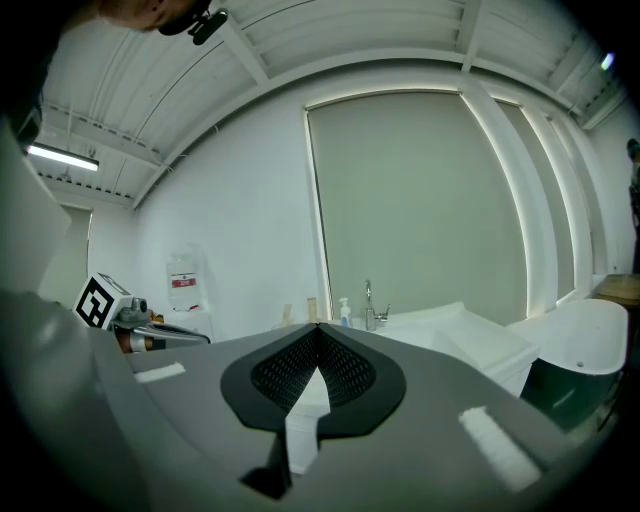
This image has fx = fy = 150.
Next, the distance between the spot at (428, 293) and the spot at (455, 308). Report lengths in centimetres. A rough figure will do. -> ~19 cm
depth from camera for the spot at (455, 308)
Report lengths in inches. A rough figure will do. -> ~24 in
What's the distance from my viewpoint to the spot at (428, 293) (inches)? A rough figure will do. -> ~31 in
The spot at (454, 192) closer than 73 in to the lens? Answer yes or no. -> yes
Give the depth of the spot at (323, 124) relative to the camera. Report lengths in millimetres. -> ~1031 mm
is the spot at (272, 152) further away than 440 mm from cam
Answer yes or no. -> yes
